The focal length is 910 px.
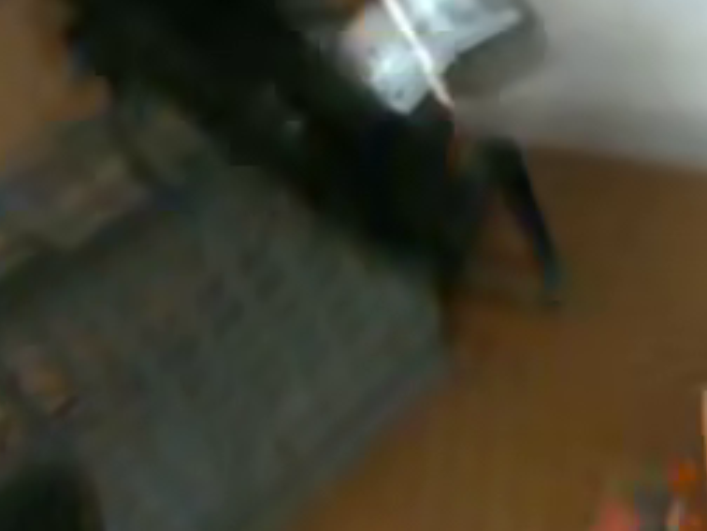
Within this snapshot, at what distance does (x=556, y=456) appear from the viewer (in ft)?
1.954

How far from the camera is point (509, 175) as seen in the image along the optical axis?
350 mm

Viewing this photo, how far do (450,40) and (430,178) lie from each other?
70 mm

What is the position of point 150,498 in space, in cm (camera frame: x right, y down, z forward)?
(-12.6, 14.9, 64.6)

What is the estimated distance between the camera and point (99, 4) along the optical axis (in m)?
0.326

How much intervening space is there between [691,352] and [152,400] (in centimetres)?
35.4

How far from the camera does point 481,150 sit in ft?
1.148

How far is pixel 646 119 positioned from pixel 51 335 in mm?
556

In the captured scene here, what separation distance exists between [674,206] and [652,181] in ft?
0.184

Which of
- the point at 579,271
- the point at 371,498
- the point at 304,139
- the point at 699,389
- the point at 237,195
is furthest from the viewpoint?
the point at 579,271

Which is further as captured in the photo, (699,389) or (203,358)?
(203,358)

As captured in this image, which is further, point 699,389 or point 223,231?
point 223,231

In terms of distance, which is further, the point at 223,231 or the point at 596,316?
the point at 596,316

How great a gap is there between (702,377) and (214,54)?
392 millimetres

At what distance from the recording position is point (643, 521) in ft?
1.576

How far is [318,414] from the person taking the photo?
2.299 ft

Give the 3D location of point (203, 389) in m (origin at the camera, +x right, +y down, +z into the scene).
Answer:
(-0.094, 0.080, 0.643)

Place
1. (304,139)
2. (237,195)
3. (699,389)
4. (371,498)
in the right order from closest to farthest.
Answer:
(304,139) < (699,389) < (237,195) < (371,498)

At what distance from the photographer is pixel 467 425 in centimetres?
66.8

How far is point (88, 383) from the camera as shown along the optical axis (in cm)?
60.2

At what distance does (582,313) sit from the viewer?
0.696 meters

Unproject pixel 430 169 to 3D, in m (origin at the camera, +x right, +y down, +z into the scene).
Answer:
(0.030, -0.037, 0.350)

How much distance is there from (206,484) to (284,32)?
0.400 m
